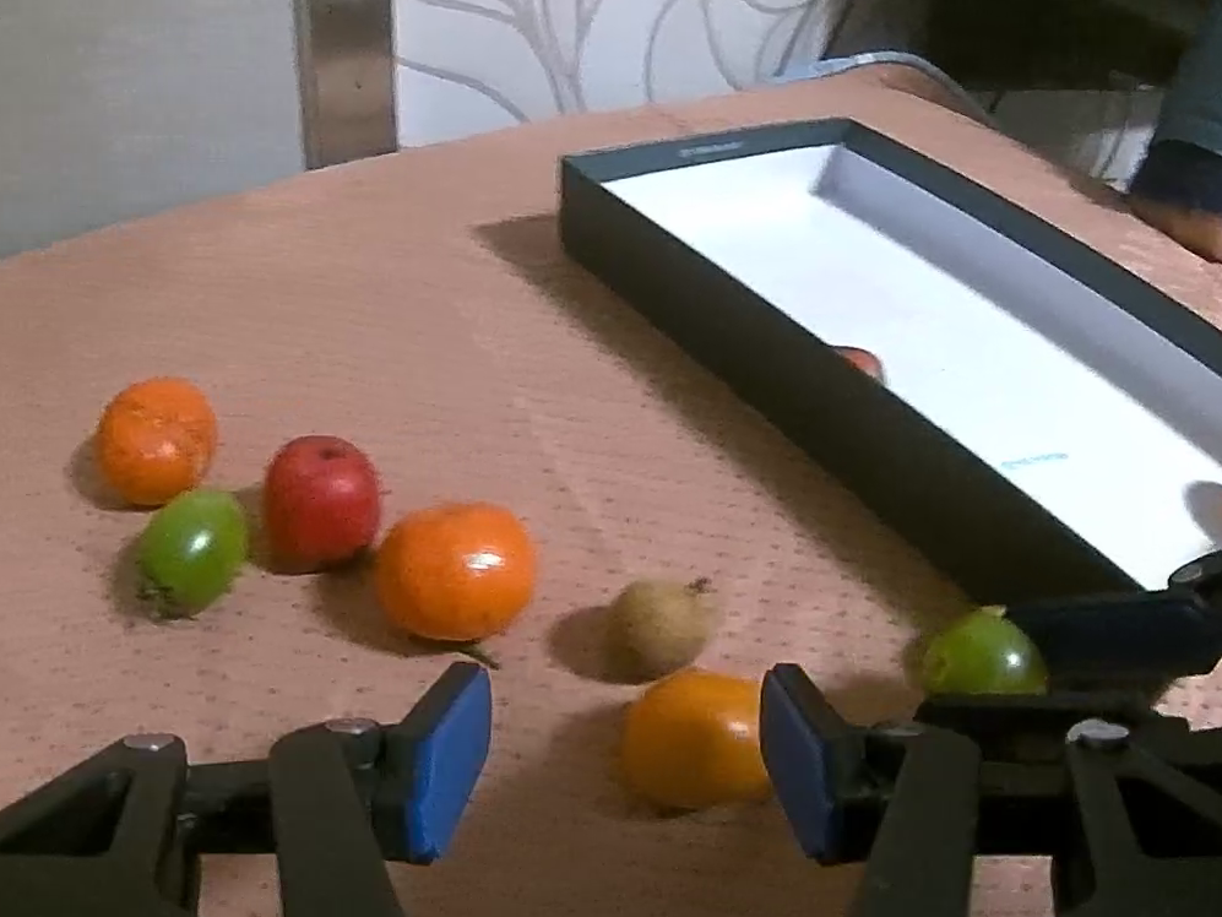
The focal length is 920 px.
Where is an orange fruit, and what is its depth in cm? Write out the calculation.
Location: (455, 568)
Endpoints: (374, 573), (535, 573)
Size in pixels = 535 - 374 = 161 px
Actual size ≈ 3.8 cm
Distance = focal length * actual size / size in pixels = 920 * 3.8 / 161 = 21.7 cm
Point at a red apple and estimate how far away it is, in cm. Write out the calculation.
Location: (319, 490)
Endpoints: (321, 435), (321, 568)
Size in pixels = 568 - 435 = 133 px
Actual size ≈ 3.5 cm
Distance = focal length * actual size / size in pixels = 920 * 3.5 / 133 = 24.2 cm
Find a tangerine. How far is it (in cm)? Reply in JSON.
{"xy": [693, 750], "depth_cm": 18.4}
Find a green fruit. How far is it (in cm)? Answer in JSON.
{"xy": [196, 540], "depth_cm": 21.6}
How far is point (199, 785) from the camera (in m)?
0.092
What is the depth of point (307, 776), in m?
0.092
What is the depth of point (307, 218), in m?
0.407
